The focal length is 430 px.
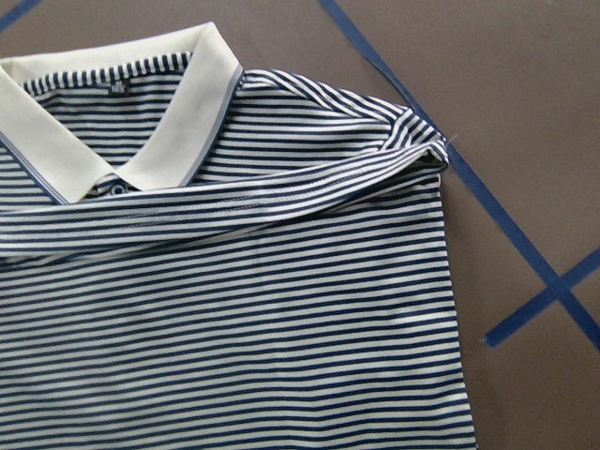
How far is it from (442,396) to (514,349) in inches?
2.25

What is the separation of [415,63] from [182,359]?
26.1 cm

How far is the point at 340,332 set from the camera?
0.287m

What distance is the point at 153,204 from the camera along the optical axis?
0.294m

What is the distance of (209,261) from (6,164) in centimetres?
16.6

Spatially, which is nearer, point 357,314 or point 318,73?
point 357,314

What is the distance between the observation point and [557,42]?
30.1cm

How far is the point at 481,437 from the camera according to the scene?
277 mm

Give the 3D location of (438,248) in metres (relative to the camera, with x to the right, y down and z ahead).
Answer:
(0.090, 0.017, 0.283)

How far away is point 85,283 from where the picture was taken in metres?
0.298

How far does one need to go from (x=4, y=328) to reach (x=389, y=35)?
1.121ft

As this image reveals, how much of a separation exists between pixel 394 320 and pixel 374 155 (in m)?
0.109

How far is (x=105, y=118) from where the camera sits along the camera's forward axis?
315 millimetres

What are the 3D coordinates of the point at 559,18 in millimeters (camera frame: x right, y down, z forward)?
(181, -144, 303)

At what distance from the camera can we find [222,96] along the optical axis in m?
0.309

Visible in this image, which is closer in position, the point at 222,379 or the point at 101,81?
the point at 222,379

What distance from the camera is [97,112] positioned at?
0.316 m

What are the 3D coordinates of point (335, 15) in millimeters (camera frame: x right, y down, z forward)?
(25, -152, 316)

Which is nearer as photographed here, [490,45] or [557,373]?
[557,373]

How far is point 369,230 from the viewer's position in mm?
294

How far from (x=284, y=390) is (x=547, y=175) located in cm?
22.6
